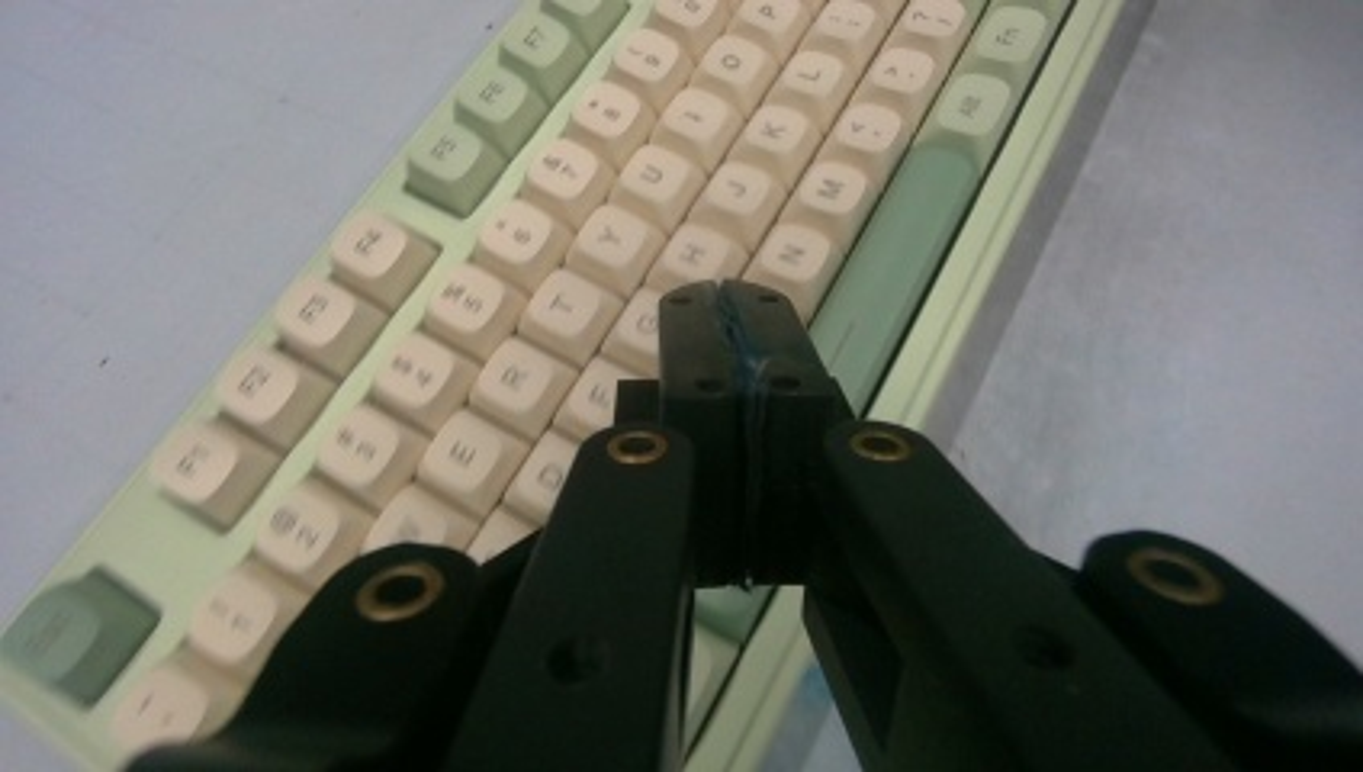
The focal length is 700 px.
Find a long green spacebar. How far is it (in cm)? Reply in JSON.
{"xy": [911, 229], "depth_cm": 15.1}
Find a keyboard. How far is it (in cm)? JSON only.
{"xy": [798, 146], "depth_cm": 16.1}
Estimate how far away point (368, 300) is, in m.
0.15
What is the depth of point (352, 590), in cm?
6.2
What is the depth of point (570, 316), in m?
0.15
